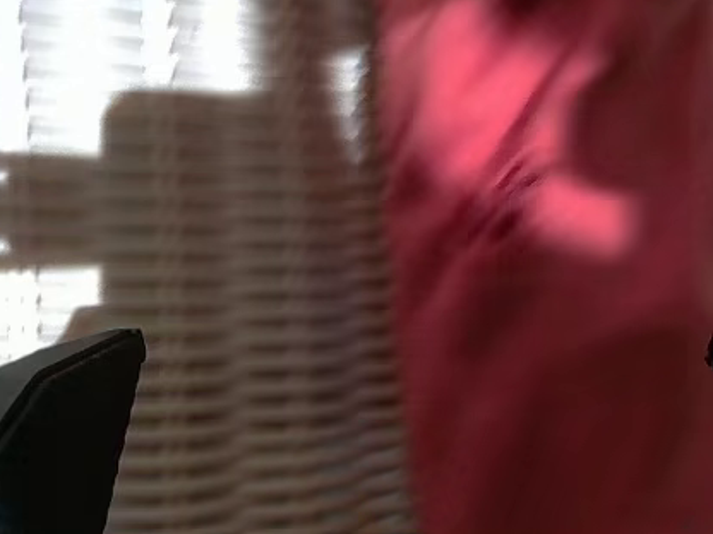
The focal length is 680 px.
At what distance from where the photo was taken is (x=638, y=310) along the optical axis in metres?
0.160

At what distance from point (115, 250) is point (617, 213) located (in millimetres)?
114

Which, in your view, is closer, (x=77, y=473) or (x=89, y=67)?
(x=77, y=473)

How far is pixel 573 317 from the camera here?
0.156m

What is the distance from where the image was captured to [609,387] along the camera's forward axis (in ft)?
0.519

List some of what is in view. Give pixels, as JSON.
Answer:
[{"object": "red cloth", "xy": [547, 300]}]

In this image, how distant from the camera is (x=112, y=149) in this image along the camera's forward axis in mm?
121

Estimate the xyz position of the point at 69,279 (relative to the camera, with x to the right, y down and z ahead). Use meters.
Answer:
(-0.051, 0.002, 0.119)

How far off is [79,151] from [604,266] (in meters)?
0.117

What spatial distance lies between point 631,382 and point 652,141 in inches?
2.34

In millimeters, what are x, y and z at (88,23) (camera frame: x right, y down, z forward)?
(-48, -44, 120)

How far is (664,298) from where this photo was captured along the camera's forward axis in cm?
16.1

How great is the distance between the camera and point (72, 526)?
0.081m

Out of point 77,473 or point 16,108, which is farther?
point 16,108

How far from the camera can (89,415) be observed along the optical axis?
86 mm

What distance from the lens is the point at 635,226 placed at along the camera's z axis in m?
0.161

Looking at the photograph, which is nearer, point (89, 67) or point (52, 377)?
point (52, 377)

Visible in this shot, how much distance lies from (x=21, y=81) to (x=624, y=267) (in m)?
0.134
